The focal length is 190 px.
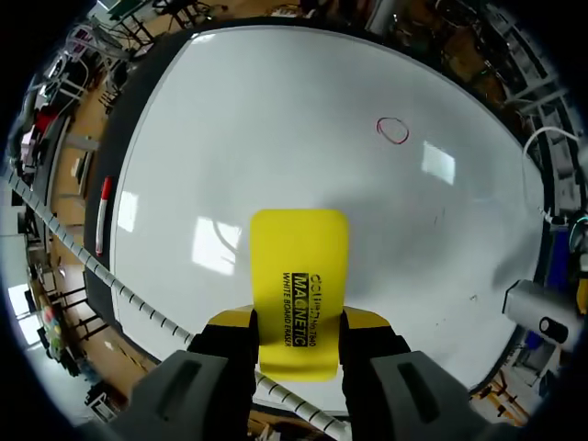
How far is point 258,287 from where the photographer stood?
0.291 ft

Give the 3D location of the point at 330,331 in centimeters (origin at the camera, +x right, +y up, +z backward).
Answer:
(1.6, -5.5, -8.9)

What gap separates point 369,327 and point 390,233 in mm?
137

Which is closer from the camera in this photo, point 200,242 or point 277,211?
point 277,211

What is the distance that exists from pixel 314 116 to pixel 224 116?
0.348 ft

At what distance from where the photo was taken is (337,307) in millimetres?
89

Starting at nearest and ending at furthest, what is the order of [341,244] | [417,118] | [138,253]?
[341,244], [417,118], [138,253]

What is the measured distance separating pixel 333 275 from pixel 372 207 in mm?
125

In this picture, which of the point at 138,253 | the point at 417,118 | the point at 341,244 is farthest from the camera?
the point at 138,253

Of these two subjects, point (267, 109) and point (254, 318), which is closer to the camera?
point (254, 318)

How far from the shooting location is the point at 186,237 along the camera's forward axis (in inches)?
7.82

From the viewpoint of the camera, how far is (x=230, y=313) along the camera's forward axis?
0.085 m

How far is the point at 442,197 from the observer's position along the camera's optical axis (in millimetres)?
185

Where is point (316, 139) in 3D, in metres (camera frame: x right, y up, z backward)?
(0.019, 0.090, -0.190)

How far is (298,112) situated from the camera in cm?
18.9

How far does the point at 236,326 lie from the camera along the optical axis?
7.6 cm

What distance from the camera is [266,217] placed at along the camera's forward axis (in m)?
0.088

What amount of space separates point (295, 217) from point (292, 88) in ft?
0.613

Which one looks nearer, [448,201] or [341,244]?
[341,244]

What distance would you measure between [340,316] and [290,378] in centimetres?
5.1

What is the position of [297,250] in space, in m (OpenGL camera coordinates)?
(-0.001, -0.012, -0.088)

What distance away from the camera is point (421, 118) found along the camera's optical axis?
182 mm

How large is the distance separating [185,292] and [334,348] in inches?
7.79
